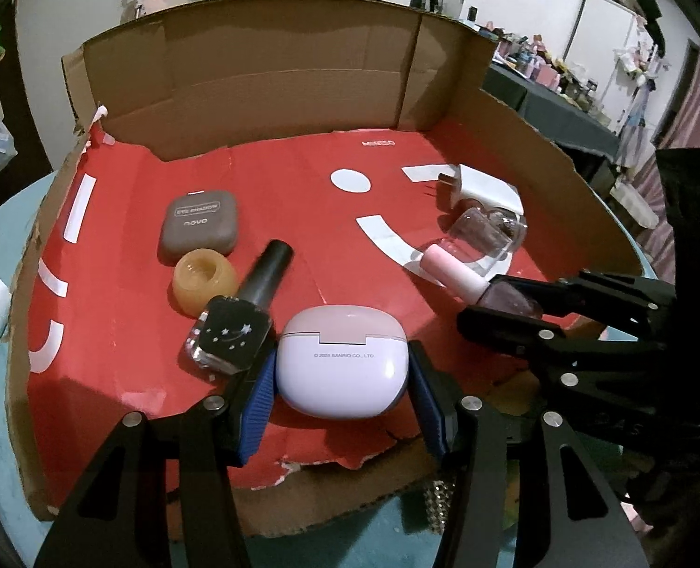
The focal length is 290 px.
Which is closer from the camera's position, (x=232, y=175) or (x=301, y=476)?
(x=301, y=476)

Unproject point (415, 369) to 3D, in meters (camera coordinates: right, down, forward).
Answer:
(0.024, 0.031, 0.100)

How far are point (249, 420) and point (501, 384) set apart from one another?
0.412 feet

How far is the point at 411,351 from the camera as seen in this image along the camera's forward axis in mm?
109

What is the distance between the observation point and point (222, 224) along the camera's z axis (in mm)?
153

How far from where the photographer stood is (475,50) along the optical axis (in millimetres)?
199

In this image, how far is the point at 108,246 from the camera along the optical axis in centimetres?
12.6

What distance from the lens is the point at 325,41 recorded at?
0.172 m

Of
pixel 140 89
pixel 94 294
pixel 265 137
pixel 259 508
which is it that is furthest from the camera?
pixel 265 137

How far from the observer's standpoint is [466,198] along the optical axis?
0.199m

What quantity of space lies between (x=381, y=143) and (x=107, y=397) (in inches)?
11.54

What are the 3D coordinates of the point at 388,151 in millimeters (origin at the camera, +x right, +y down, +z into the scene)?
(37, -126, 254)

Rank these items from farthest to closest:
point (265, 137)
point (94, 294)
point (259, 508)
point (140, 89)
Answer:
point (265, 137) → point (140, 89) → point (94, 294) → point (259, 508)

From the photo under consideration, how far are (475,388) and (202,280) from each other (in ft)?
0.496

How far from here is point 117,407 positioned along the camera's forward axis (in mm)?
90

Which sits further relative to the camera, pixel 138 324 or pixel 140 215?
pixel 140 215

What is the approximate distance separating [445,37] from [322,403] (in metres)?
0.313

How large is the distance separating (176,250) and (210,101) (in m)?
0.135

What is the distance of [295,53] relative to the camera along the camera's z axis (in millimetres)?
174

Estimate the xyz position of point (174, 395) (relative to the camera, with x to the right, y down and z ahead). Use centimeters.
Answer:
(-8.3, 5.4, 11.1)

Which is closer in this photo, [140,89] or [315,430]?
[315,430]

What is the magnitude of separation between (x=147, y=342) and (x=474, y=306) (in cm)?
16.8

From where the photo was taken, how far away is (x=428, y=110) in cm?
26.5
